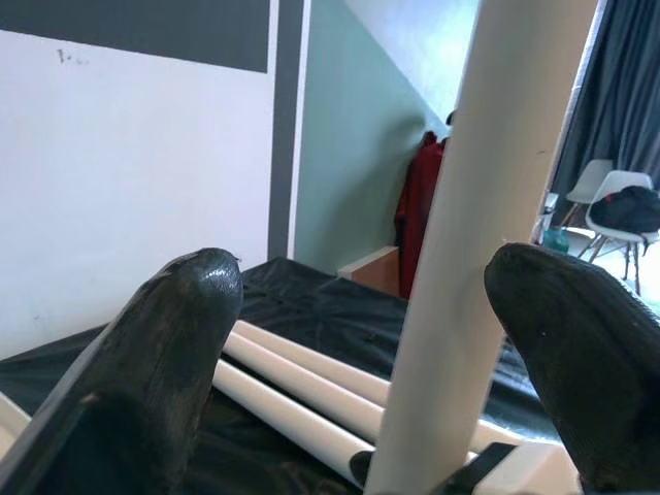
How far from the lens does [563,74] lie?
10.0cm

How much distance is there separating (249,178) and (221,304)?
2.587 feet

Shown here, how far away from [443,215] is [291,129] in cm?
83.6

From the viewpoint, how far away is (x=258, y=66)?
0.791 metres

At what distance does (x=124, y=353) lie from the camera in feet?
0.199

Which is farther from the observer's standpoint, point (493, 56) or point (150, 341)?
point (493, 56)

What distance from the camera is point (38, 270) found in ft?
1.762

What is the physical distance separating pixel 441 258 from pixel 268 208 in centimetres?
81.4

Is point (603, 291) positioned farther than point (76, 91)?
No

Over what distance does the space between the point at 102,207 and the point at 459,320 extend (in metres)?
0.610

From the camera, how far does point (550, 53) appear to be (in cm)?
9.8

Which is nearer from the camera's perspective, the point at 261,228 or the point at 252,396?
the point at 252,396

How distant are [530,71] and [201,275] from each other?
0.290 feet

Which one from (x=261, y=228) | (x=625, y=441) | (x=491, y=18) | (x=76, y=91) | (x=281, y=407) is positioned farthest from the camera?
(x=261, y=228)

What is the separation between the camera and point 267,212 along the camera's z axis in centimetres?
91.4

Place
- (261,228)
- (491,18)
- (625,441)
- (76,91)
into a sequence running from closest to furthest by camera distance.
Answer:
(625,441), (491,18), (76,91), (261,228)

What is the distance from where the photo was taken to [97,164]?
1.879 feet

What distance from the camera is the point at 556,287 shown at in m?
0.075

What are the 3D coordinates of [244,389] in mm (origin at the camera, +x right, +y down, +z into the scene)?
(-92, 143, 425)

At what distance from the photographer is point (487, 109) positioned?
4.09 inches

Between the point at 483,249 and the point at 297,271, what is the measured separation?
0.752 meters

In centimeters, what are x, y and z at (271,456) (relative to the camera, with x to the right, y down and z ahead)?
(-5.6, 18.6, 37.2)

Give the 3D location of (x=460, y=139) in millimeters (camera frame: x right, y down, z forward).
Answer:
(33, -29, 110)
